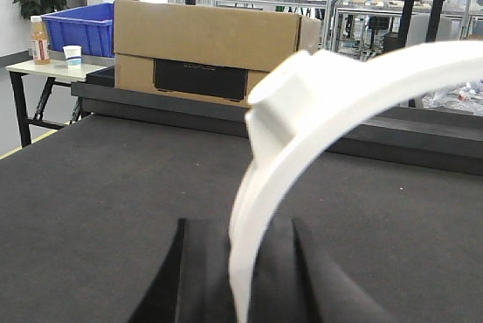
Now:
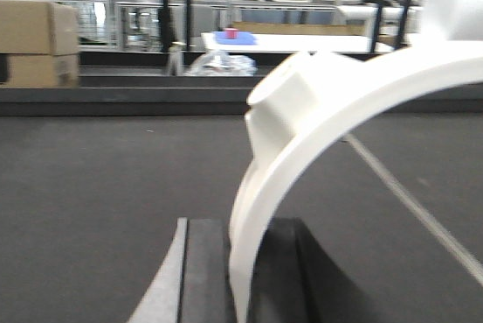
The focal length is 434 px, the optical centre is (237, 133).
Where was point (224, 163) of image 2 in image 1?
[303, 184]
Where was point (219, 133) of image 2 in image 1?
hidden
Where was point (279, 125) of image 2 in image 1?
moved
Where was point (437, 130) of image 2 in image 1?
out of view
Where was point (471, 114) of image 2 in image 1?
out of view
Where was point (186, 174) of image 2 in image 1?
hidden
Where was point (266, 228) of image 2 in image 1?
on the gripper
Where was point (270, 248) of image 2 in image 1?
on the gripper
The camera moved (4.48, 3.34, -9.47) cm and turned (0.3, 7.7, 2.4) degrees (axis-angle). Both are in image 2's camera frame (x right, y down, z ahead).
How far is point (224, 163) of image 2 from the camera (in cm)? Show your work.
Match in image 1: (303, 184)
Lens distortion: small
With the camera's turn undone = (303, 184) rotated by (-0.3, -7.7, -2.4) degrees = (246, 184)
Disparity in x = 246 - 224 = 22 px
Pixels from centre = 246 - 237 = 9 px
Depth = (focal length · move right - pixels from centre · move ahead) / disparity = (434 · 4.48 - 9 · (-9.47)) / 22 = (1944.32 - (-85.23)) / 22 = 2029.55 / 22 = 92.3 cm
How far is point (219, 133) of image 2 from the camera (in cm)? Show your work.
Match in image 1: hidden, so can't triangulate
Depth by eye ≈ 107.4 cm
